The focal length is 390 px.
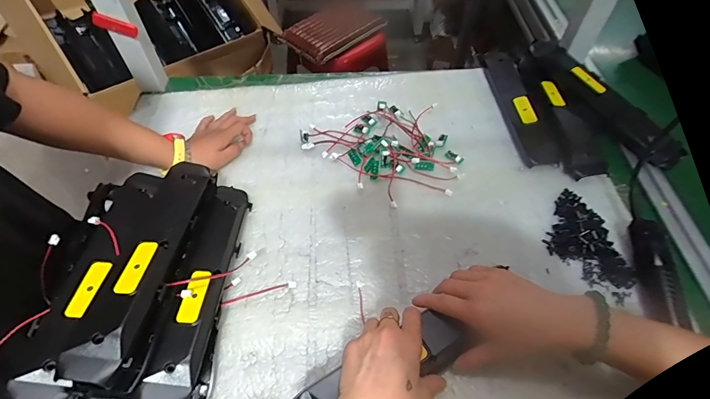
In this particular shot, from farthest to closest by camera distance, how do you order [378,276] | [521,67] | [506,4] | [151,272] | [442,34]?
1. [442,34]
2. [506,4]
3. [521,67]
4. [378,276]
5. [151,272]

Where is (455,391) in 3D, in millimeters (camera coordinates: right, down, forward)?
(104, 201, 404)

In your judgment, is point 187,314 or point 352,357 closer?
point 352,357

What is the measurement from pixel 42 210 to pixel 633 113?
72.9 centimetres

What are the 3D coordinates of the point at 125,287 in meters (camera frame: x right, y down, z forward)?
(-0.223, 0.085, 0.375)

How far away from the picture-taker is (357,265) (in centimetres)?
48.8

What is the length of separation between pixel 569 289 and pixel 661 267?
99 mm

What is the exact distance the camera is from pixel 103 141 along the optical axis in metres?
0.486

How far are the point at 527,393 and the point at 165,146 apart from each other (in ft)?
1.755

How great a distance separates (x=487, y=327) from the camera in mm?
371

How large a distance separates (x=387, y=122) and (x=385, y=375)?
40.5 cm

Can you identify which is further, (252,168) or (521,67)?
(521,67)

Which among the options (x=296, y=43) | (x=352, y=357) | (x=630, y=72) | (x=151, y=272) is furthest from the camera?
(x=296, y=43)

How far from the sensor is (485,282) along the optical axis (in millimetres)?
385

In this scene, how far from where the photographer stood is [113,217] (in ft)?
1.489

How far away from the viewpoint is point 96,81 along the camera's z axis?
1.138m

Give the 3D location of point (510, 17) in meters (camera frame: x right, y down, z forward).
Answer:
(0.432, -0.506, 1.077)

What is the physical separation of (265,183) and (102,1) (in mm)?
363

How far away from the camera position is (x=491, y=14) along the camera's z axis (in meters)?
1.222

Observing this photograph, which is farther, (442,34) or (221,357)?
(442,34)

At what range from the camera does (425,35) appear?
6.865 feet

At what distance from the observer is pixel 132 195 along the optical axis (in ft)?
1.570

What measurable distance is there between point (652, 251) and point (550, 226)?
10.9 cm
